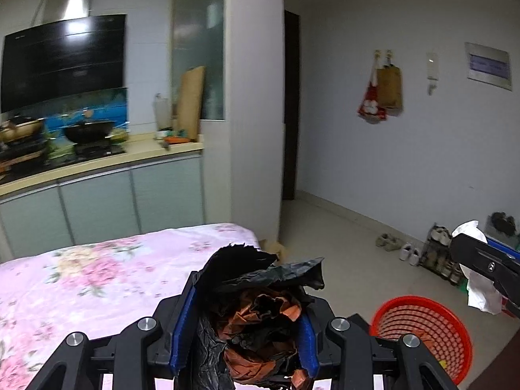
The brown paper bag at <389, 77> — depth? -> About 1376 millimetres.
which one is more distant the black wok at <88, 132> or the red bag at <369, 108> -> The red bag.
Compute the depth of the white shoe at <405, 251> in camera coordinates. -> Around 1520 millimetres.
